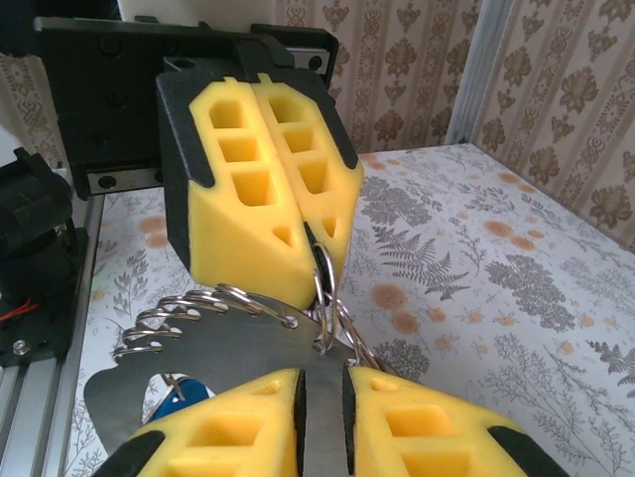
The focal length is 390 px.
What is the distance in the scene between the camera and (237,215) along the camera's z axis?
93 mm

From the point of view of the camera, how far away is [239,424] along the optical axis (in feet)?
0.23

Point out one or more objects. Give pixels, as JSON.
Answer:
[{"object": "blue key", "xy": [180, 398]}]

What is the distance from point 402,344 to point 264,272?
33.1 centimetres

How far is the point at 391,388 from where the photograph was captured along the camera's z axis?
7.8cm

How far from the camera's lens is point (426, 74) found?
78.5 centimetres

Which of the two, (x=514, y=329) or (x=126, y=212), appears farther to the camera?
(x=126, y=212)

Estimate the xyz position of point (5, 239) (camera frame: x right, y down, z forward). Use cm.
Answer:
(-27.0, 0.2, 32.9)

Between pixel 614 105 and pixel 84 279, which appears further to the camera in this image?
pixel 614 105

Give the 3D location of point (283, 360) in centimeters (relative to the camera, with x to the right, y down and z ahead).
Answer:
(-1.0, 3.1, 10.0)

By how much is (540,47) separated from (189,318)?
80.6 centimetres

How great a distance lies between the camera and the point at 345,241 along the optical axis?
0.337 feet

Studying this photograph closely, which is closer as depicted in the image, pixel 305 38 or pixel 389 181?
pixel 305 38

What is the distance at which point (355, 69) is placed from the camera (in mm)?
731

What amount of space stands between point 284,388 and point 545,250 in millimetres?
561

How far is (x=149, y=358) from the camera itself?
0.11m

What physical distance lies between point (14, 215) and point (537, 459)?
15.94 inches

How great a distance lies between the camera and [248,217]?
94mm
